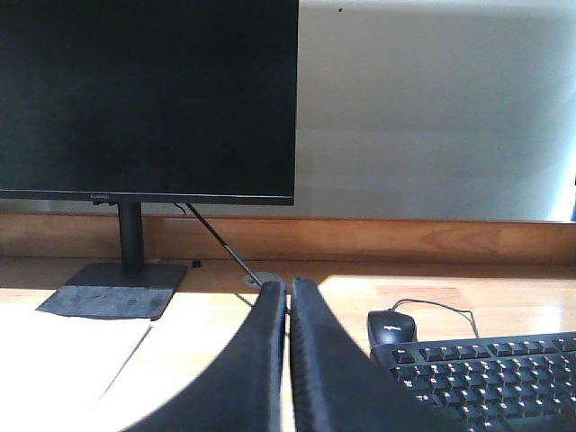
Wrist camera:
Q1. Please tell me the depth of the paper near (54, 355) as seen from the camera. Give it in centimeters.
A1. The camera is 52.1 centimeters from the paper near (54, 355).

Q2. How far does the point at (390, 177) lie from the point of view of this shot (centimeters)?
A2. Roughly 139.8 centimeters.

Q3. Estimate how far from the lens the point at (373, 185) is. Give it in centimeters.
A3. About 140.5 centimeters.

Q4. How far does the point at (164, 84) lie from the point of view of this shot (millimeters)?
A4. I'd say 600 millimeters.

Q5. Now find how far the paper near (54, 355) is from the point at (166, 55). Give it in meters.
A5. roughly 0.398 meters

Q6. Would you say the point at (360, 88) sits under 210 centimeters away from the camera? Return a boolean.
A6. True

